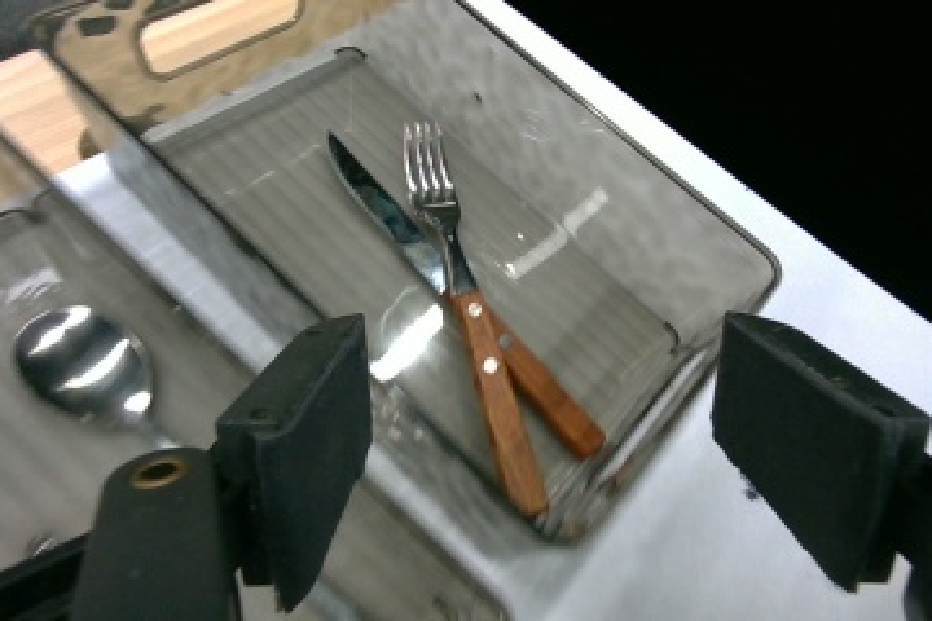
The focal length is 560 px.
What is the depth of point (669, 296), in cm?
28.6
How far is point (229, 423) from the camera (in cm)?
6.6
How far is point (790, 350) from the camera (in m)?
0.083
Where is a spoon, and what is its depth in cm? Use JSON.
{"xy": [78, 360], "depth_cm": 20.8}
